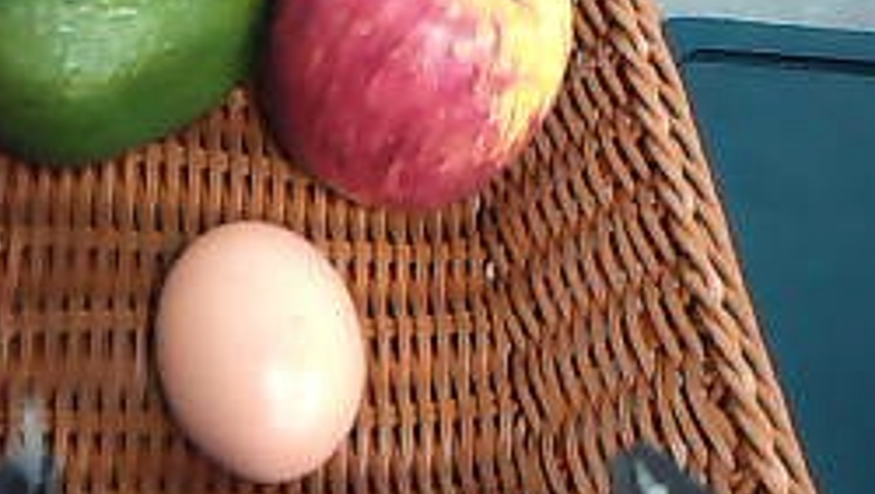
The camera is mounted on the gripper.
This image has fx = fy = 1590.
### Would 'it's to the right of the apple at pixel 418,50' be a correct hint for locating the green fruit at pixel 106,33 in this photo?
No.

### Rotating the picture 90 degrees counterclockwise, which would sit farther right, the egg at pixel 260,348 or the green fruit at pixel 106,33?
The egg.

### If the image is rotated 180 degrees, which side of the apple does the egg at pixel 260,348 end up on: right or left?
Right.

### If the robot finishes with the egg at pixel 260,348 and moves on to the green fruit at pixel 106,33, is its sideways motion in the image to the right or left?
Left.

